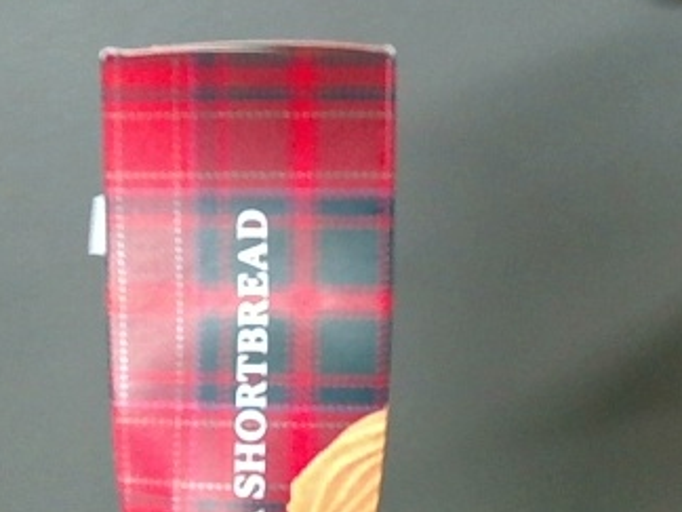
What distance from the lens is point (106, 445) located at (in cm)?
55.0

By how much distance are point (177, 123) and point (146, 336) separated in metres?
0.03

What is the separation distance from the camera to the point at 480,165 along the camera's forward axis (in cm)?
51.5

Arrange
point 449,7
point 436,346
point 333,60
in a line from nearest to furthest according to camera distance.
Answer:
point 333,60 → point 449,7 → point 436,346

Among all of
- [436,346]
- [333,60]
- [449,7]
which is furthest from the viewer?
[436,346]

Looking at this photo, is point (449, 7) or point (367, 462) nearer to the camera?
point (367, 462)

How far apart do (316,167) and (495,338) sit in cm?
46.1

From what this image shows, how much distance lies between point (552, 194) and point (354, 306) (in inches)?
17.23

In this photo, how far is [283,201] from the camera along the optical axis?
108 millimetres

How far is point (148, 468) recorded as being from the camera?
113 mm

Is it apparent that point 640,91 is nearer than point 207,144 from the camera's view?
No

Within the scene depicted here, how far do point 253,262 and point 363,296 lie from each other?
1.5 cm

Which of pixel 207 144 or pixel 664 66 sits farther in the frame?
pixel 664 66

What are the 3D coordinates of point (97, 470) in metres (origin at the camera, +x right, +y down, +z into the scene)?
(-0.168, 0.149, 0.554)

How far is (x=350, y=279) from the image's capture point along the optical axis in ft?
0.36

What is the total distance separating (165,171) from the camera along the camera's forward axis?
0.351 ft

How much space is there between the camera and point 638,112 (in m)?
0.51

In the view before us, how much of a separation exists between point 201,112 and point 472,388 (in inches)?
18.84

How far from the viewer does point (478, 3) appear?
487 millimetres

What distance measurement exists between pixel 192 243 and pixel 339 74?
0.03 metres

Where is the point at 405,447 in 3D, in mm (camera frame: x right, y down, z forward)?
(45, 135, 569)

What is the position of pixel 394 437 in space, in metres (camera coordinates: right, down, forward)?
(0.037, 0.126, 0.565)

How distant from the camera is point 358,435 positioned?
0.11 meters
